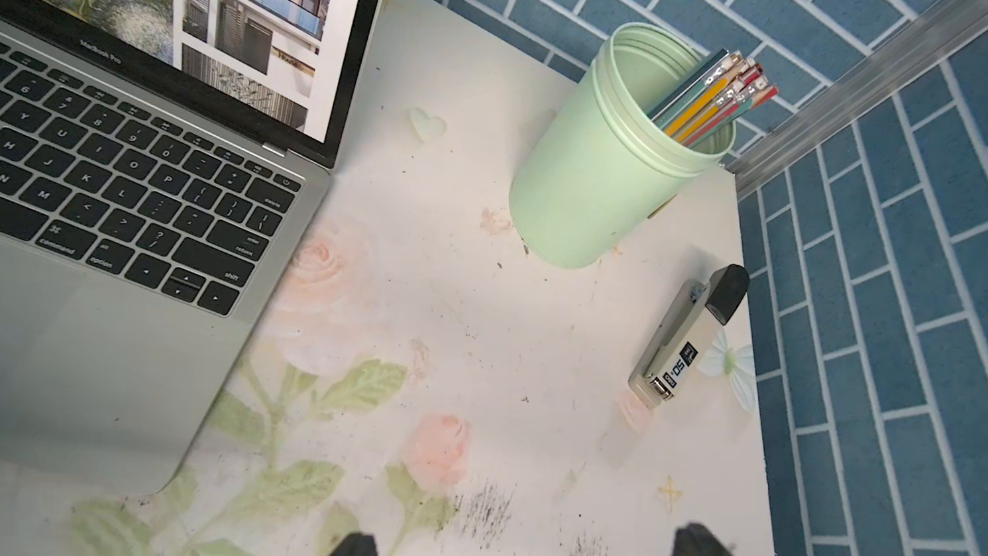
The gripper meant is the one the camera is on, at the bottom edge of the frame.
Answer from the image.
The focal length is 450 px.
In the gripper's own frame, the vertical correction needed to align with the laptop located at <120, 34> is 10 cm up.
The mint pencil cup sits 26 cm from the gripper's fingertips.
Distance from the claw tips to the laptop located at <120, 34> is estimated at 38 cm.
